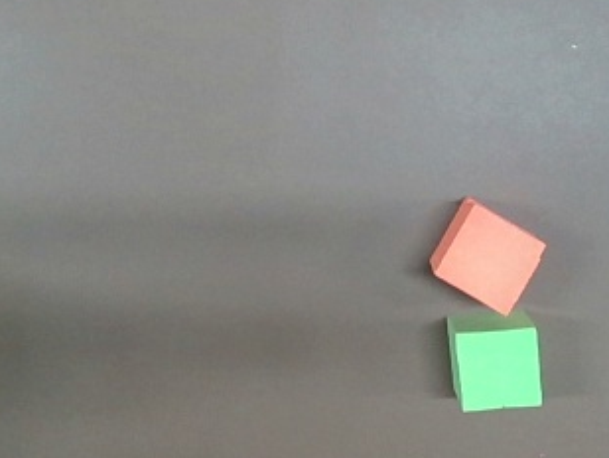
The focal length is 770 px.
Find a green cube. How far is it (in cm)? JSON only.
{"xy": [493, 350], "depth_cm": 54.9}
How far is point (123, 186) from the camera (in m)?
0.607
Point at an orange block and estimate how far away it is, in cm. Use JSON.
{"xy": [485, 257], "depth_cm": 54.1}
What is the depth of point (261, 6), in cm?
58.5
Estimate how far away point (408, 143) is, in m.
0.593
